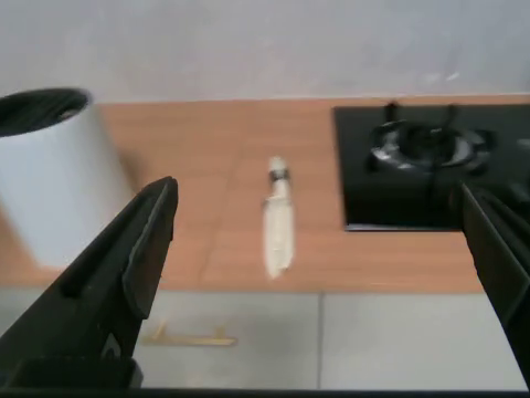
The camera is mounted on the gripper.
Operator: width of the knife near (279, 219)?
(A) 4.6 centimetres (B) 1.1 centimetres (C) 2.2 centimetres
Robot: (A) 4.6 centimetres
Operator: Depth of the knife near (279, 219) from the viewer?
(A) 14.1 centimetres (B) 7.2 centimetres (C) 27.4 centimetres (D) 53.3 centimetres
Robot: (D) 53.3 centimetres
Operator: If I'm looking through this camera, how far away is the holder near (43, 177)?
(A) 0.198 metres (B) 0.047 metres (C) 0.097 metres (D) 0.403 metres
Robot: (D) 0.403 metres
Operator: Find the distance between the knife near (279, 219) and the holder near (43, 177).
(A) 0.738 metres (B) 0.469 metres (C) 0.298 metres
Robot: (C) 0.298 metres
